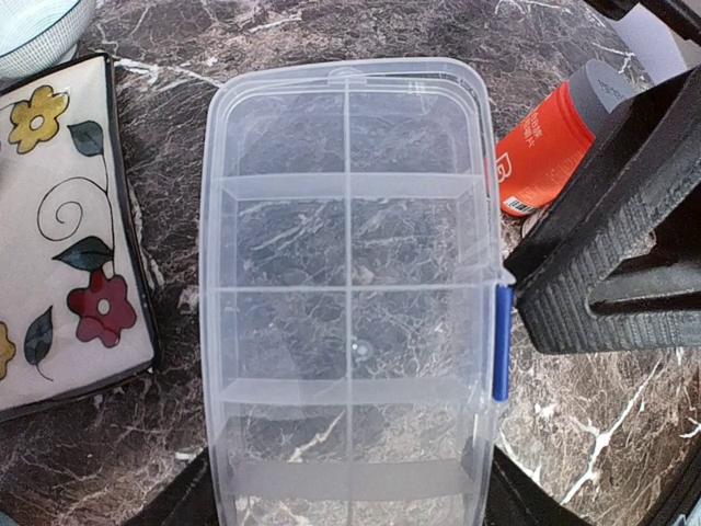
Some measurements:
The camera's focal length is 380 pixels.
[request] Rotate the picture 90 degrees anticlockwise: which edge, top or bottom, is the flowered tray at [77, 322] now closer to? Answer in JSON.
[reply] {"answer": "bottom"}
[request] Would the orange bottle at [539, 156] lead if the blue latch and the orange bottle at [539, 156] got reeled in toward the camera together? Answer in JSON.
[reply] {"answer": "no"}
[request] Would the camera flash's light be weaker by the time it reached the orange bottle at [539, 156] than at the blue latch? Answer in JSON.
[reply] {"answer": "yes"}
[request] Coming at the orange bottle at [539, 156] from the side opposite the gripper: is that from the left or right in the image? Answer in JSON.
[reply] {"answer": "right"}
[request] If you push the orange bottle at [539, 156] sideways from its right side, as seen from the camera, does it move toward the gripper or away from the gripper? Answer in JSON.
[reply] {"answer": "toward the gripper"}
